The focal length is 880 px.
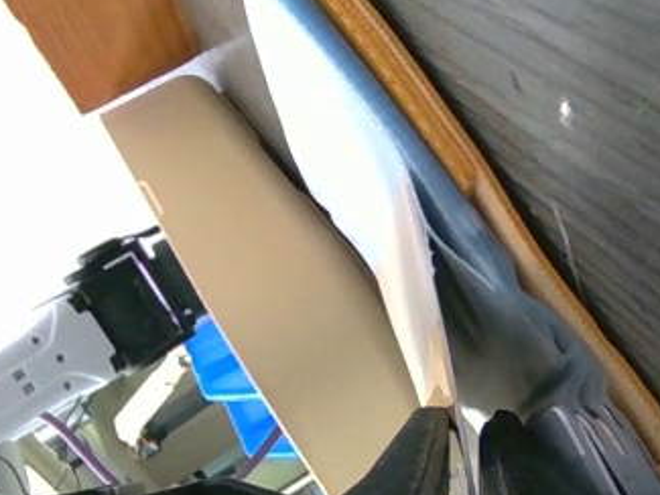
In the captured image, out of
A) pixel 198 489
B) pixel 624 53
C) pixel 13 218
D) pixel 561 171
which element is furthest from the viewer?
pixel 13 218

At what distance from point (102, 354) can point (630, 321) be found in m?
0.565

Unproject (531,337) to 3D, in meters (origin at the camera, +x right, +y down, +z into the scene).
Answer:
(0.028, 0.013, 0.119)

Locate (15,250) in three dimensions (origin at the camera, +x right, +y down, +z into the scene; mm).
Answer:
(-350, 7, 1073)

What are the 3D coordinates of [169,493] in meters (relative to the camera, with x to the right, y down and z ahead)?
(-0.033, 0.053, 0.191)

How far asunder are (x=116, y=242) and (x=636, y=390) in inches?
23.83

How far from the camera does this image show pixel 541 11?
0.079 metres

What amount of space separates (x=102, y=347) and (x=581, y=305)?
55.6 centimetres

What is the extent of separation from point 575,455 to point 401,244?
0.042 metres

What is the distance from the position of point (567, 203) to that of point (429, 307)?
0.044m

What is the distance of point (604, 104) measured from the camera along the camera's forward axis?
0.077 meters

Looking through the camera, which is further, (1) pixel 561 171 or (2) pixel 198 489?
(2) pixel 198 489

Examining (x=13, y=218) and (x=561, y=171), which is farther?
(x=13, y=218)

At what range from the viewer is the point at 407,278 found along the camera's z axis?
0.138 meters

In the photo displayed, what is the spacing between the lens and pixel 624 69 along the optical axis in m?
0.070

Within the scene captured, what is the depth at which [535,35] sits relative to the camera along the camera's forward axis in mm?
83

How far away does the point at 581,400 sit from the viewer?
0.118m

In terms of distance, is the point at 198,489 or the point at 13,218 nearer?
the point at 198,489

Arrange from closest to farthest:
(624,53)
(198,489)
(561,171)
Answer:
(624,53)
(561,171)
(198,489)

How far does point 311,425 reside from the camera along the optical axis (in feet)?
0.782

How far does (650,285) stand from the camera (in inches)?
3.41

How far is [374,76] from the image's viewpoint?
12.0cm

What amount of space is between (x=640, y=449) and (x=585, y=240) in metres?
0.031
